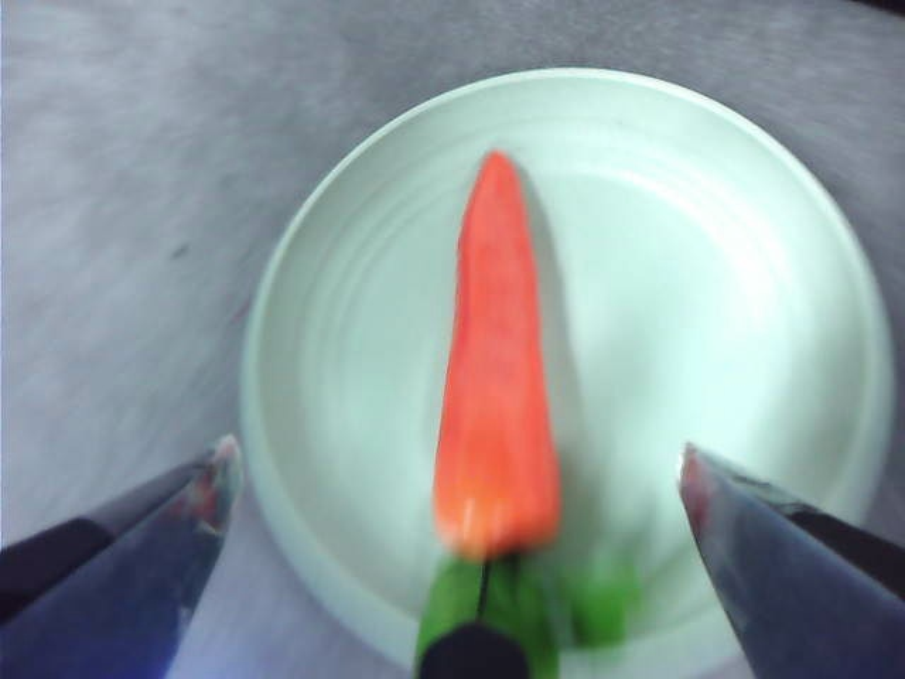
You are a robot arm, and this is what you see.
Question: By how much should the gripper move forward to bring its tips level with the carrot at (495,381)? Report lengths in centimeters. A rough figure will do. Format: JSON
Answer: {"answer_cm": 6}

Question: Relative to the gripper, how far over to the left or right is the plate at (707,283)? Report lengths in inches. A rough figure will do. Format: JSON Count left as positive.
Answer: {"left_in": -3}

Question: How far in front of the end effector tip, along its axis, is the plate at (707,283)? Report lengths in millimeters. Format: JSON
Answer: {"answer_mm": 88}

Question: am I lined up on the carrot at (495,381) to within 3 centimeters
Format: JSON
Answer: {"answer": true}

